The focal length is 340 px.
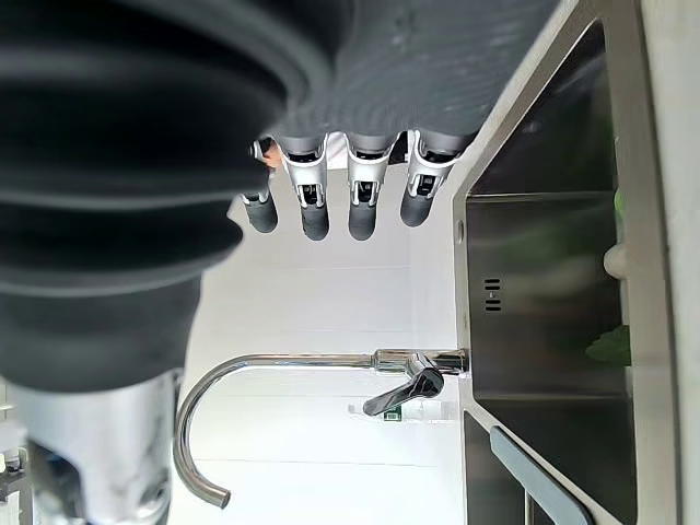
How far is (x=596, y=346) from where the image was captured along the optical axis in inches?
16.62

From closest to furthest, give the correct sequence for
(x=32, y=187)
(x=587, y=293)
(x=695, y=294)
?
1. (x=32, y=187)
2. (x=695, y=294)
3. (x=587, y=293)

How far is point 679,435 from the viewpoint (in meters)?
0.16

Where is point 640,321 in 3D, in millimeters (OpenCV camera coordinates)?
(162, 22, 180)

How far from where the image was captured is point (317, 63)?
0.06 meters

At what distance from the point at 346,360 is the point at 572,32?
44.9 cm

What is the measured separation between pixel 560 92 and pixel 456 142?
22.1cm

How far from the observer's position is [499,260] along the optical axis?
0.47m

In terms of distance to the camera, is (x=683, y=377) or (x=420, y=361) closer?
(x=683, y=377)

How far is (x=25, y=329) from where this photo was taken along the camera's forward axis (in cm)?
5.3

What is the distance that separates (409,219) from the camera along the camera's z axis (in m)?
0.18

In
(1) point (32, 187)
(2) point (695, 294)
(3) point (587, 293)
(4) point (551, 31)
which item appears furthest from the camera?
(3) point (587, 293)

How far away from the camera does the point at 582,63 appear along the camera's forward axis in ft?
0.79

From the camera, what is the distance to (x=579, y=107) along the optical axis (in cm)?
28.2

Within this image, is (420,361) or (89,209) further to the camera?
(420,361)

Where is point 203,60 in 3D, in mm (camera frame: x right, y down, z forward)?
(-18, -30, 48)

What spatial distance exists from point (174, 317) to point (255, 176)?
0.097 ft

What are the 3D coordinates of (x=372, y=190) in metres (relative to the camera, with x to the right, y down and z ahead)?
(0.018, -0.041, 0.160)

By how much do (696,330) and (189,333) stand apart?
8.10 inches

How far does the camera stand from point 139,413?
6.4cm

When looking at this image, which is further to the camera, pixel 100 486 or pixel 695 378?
pixel 695 378

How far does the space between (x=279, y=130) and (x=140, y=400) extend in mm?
68

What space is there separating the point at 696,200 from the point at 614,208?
356 millimetres
